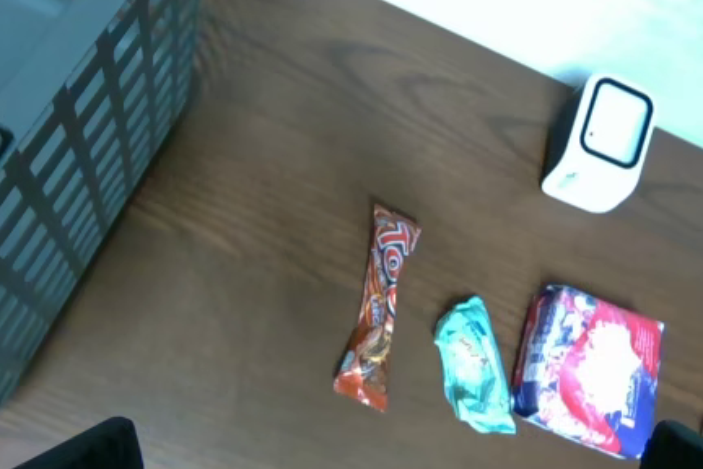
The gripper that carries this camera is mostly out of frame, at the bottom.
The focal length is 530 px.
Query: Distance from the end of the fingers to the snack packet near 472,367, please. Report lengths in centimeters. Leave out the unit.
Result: 38.1
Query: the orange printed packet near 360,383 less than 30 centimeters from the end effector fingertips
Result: no
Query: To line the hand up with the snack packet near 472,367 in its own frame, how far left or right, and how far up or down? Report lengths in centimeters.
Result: right by 7.5 / down by 21.5
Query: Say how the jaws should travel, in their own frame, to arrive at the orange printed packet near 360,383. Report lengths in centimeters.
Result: left by 2.2 / down by 21.4 / forward by 28.3
